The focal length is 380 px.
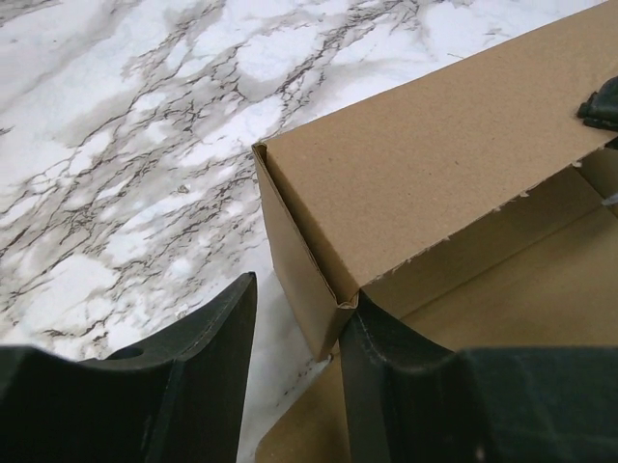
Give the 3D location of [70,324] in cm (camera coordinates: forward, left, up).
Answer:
(17.3, 11.2, -4.1)

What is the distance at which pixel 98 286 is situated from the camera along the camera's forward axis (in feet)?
0.595

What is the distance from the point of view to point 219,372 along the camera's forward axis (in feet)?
0.290

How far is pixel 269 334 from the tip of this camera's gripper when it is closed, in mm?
37

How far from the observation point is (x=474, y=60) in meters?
0.121

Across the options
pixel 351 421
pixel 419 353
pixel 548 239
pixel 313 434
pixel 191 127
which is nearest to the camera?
pixel 419 353

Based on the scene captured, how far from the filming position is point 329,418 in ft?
0.506

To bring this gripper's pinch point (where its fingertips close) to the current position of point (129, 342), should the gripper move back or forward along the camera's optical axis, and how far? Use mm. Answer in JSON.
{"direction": "forward", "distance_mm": 21}

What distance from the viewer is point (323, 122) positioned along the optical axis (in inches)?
4.25

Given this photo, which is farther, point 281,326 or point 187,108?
point 187,108

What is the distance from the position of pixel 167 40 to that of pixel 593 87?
25.4cm

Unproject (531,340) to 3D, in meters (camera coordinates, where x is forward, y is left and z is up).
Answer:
(0.171, -0.101, -0.048)

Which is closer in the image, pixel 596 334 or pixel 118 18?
pixel 596 334

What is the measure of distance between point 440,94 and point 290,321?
11.4 cm

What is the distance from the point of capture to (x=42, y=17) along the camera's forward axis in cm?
26.9

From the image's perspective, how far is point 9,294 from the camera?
0.179 m

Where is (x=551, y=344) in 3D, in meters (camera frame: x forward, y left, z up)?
(0.170, -0.109, -0.050)

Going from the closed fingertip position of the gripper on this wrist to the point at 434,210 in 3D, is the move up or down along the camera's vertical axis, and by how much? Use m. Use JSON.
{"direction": "up", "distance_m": 0.025}

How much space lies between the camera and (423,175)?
9.8cm

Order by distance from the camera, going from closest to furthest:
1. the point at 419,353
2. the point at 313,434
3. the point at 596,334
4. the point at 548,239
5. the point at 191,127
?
the point at 419,353 < the point at 313,434 < the point at 596,334 < the point at 548,239 < the point at 191,127

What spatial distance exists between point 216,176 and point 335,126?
11.9cm

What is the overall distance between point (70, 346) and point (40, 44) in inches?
8.48

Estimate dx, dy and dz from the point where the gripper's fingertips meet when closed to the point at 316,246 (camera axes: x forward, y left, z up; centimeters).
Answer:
(-5.2, -0.8, 1.6)

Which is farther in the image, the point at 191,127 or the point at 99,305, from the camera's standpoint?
the point at 191,127

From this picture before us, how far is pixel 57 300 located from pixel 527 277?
22.8 cm

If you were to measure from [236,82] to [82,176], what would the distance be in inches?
4.26

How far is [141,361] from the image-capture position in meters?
0.067
